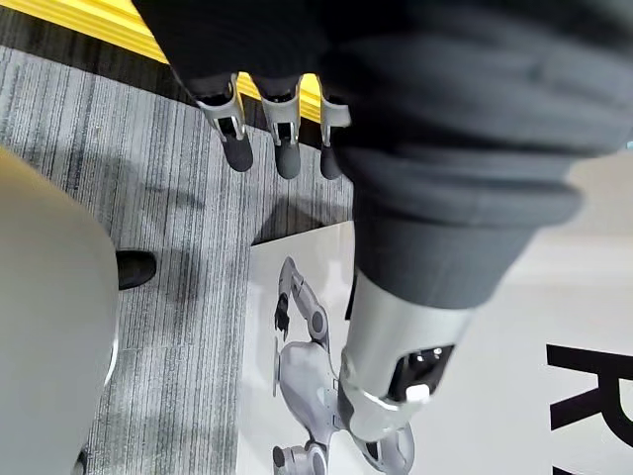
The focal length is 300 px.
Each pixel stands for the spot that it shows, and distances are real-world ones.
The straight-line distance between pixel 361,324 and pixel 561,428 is 19.2 cm.
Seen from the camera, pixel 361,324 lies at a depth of 7.4 cm.
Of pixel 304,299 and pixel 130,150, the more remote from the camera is pixel 130,150.
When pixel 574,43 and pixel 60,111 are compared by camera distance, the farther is pixel 60,111.
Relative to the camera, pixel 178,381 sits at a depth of 55.1 cm.
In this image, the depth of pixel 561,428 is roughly 17.6 cm.
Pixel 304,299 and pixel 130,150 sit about 44.2 cm from each other.
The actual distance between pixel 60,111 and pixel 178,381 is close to 52.3 cm.
